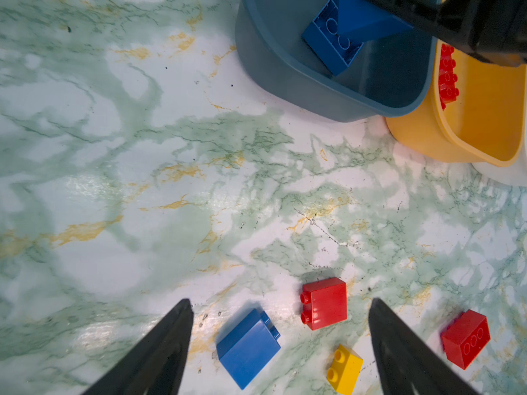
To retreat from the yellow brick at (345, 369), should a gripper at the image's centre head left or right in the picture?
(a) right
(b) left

b

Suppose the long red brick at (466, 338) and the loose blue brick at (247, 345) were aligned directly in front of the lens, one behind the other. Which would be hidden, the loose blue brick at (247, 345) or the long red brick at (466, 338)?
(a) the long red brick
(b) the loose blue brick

a

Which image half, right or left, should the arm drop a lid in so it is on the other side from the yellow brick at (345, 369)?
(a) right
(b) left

b

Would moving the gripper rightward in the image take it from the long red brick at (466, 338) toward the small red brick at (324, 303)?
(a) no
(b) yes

a

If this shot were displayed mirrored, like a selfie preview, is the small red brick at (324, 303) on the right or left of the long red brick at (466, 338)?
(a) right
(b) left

a

